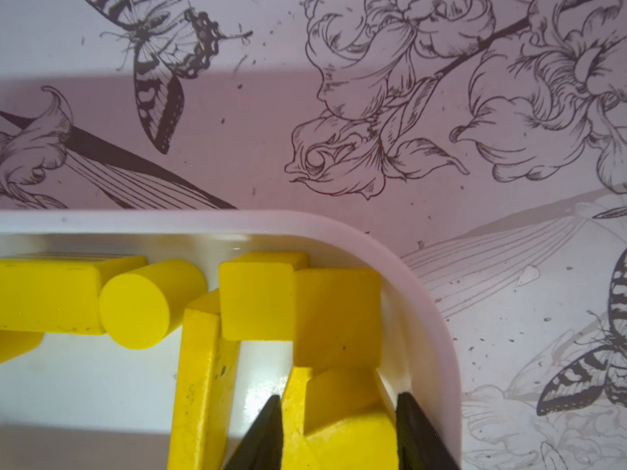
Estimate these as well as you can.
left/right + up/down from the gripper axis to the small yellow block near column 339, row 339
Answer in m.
Left 0.000 m / up 0.019 m
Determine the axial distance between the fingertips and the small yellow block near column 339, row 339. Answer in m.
Around 0.011 m
